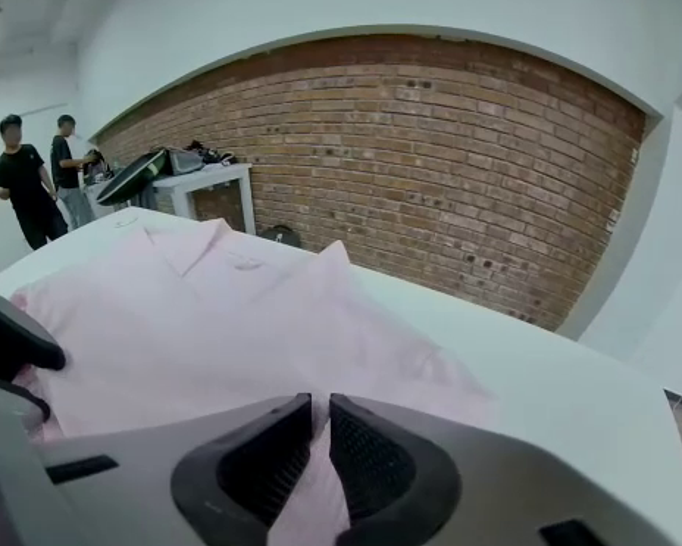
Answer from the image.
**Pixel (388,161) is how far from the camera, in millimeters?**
1042 mm

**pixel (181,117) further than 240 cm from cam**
no

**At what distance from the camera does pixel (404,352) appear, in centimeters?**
15.4 cm

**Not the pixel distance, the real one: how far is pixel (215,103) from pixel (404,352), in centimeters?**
182.5 cm

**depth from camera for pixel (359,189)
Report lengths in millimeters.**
1165 mm

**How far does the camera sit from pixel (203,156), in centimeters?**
115.0 cm

